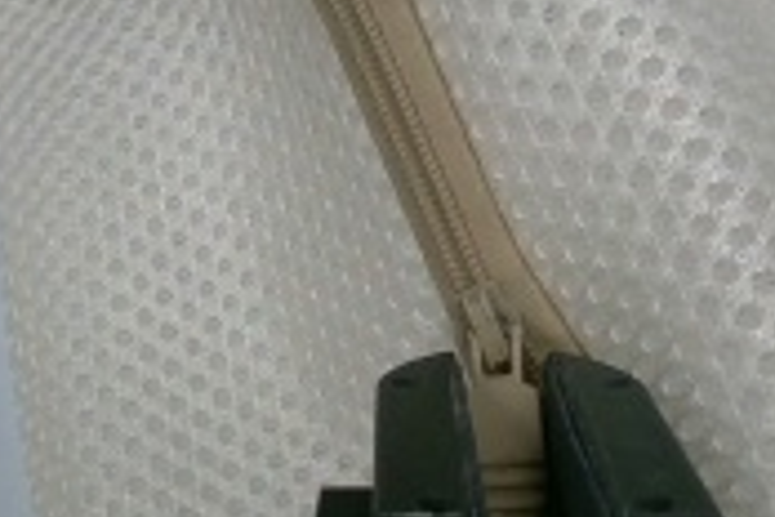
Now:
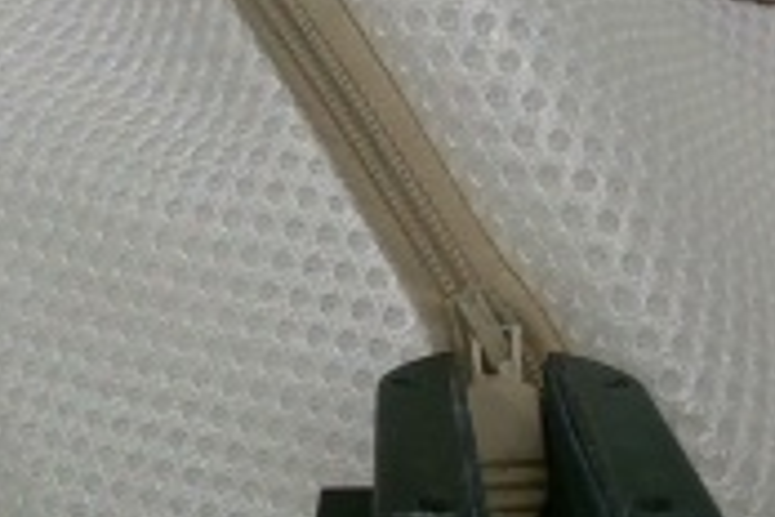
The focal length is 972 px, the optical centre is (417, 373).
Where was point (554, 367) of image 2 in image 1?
on the gripper
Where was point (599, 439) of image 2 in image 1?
on the gripper
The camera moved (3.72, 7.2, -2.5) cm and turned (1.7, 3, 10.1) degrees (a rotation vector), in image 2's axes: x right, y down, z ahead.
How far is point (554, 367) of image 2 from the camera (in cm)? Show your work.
Same point in image 1: it moves with the camera, so can't triangulate
Estimated depth ≈ 9.3 cm
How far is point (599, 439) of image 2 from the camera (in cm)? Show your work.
Same point in image 1: it moves with the camera, so can't triangulate
Estimated depth ≈ 8.1 cm
